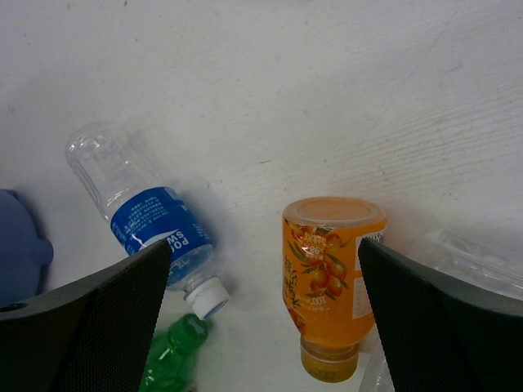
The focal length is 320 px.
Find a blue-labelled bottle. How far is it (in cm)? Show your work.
Location: (144, 211)
Edge pixels: (120, 241), (178, 197)
Size in pixels = √((178 − 120)² + (241 − 197)²) = 73 px
True size ≈ 6.0 cm
Distance = focal length × true size / size in pixels = 320 × 6.0 / 73 = 26.3 cm
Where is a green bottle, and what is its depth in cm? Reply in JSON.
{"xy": [169, 365], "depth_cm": 29.5}
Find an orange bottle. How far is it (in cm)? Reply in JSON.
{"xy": [325, 298], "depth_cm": 18.1}
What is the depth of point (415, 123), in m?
0.22
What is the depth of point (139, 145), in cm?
34.4
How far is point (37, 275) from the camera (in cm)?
41.1
